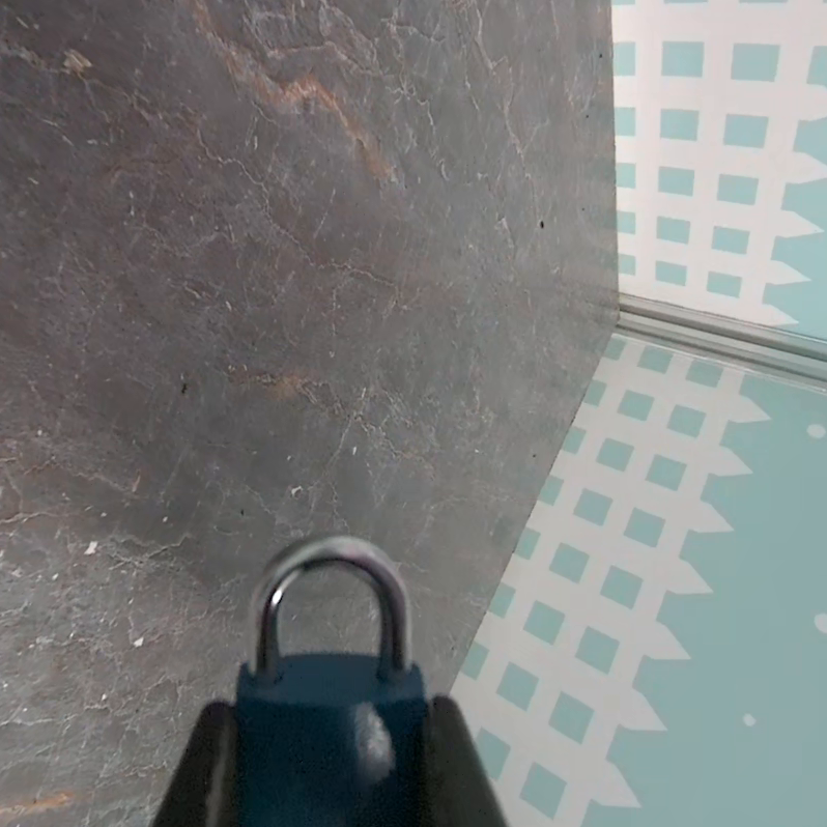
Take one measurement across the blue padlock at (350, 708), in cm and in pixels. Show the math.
True size ≈ 2.4 cm
Opposite edges: (236, 708), (426, 708)
Apparent size = 426 - 236 = 190 px
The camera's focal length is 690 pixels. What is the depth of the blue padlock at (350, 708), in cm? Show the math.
Depth = focal length * true size / apparent size = 690 * 2.4 / 190 = 8.7 cm
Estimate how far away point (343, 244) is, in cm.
30.9
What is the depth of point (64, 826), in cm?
26.1
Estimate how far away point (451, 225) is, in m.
0.388
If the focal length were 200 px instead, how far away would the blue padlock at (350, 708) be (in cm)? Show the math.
Depth = focal length * true size / apparent size = 200 * 2.4 / 190 = 2.5 cm
